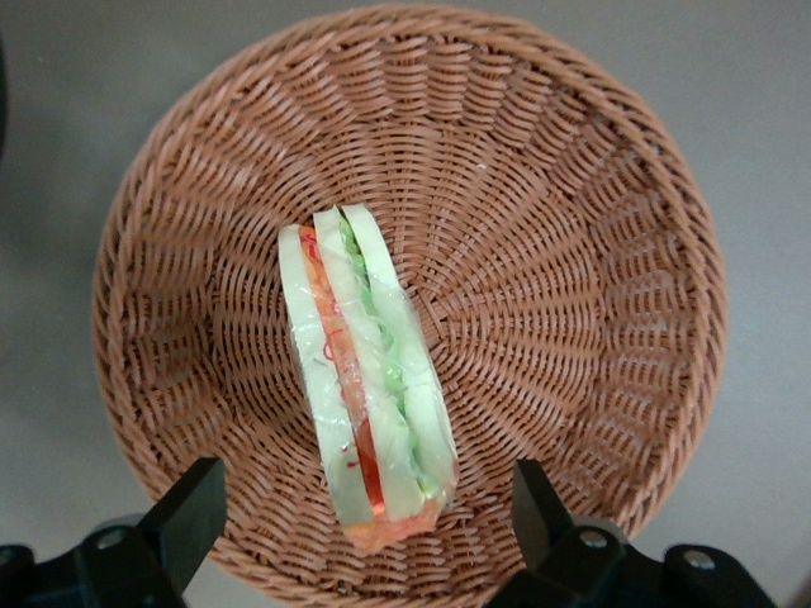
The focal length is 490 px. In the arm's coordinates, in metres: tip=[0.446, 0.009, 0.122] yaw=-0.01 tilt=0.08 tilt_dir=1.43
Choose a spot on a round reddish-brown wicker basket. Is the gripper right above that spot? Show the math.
Round reddish-brown wicker basket: pixel (569, 253)
Going straight down, the gripper lands at: (373, 459)
Offset right in the picture ≈ 0.100 m
Offset up in the picture ≈ 0.072 m
Picture right, in the arm's axes = (cos(yaw), sin(yaw)) = (cos(-0.01), sin(-0.01)) = (1.000, -0.010)
Picture up, in the arm's axes = (-sin(yaw), cos(yaw)) = (0.010, 1.000)
Move = offset right × picture right + offset up × picture up = 0.100 × (1.000, -0.010) + 0.072 × (0.010, 1.000) = (0.101, 0.071) m
Goal = tip + move = (0.446, 0.009) + (0.101, 0.071) = (0.547, 0.080) m
Length of the move = √(0.101² + 0.071²) = 0.123 m
Lined up (within 0.02 m)? 0.123 ≥ 0.02, so no
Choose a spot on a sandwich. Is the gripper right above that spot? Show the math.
Sandwich: pixel (368, 379)
Going straight down, the gripper lands at: (373, 459)
Offset right in the picture ≈ -0.002 m
Offset up in the picture ≈ 0.024 m
Picture right, in the arm's axes = (cos(yaw), sin(yaw)) = (cos(-0.01), sin(-0.01)) = (1.000, -0.010)
Picture up, in the arm's axes = (-sin(yaw), cos(yaw)) = (0.010, 1.000)
Move = offset right × picture right + offset up × picture up = -0.002 × (1.000, -0.010) + 0.024 × (0.010, 1.000) = (-0.002, 0.024) m
Goal = tip + move = (0.446, 0.009) + (-0.002, 0.024) = (0.444, 0.033) m
Length of the move = √((-0.002)² + 0.024²) = 0.024 m
Lined up (within 0.02 m)? 0.024 ≥ 0.02, so no
